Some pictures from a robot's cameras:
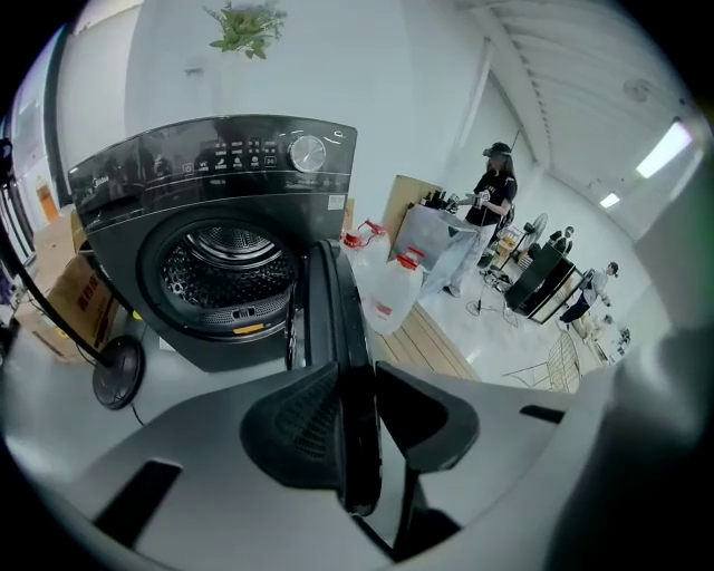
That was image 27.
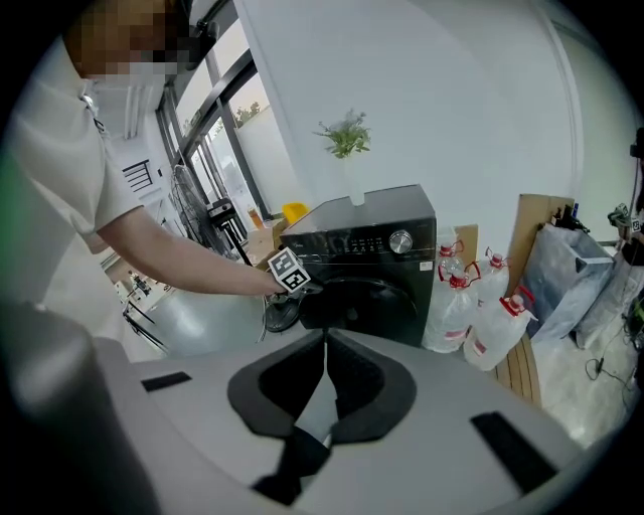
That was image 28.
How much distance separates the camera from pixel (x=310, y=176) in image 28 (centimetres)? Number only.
116.0
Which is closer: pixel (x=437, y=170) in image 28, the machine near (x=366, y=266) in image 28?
machine near (x=366, y=266) in image 28
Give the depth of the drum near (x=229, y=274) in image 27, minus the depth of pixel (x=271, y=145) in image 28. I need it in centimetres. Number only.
-73.4
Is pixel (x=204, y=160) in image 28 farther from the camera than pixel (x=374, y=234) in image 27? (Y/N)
Y
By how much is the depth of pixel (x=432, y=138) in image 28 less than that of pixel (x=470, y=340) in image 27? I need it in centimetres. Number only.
73.5
